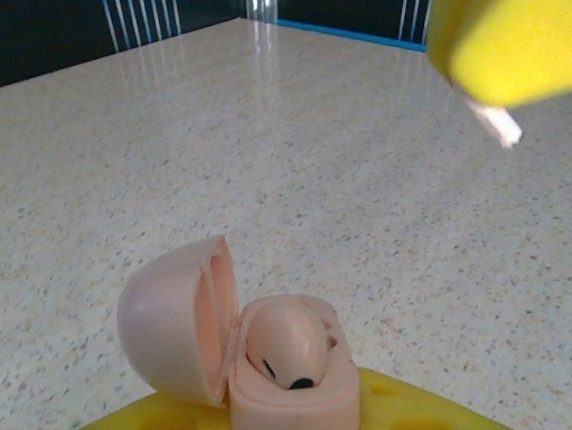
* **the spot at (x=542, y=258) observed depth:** 25.3 centimeters
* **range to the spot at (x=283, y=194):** 31.2 centimeters
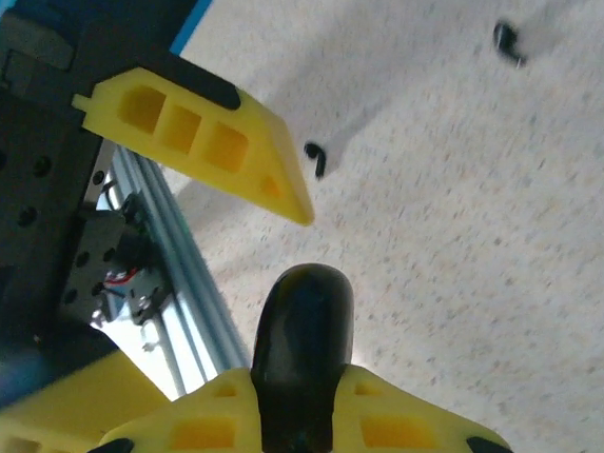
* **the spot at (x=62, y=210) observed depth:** 13.6 centimeters
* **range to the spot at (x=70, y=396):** 12.0 centimeters
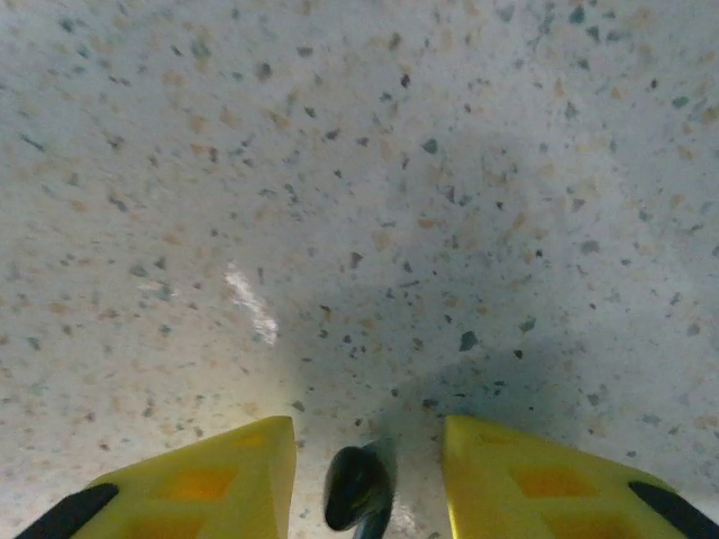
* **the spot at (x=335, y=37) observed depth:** 8.3 centimeters
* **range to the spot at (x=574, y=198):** 8.0 centimeters
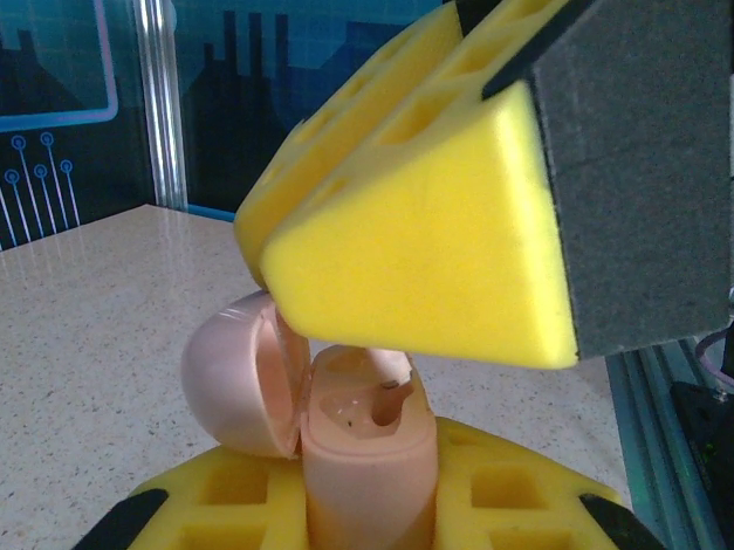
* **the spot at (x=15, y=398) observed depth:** 33.8 centimeters
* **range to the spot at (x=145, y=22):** 66.8 centimeters
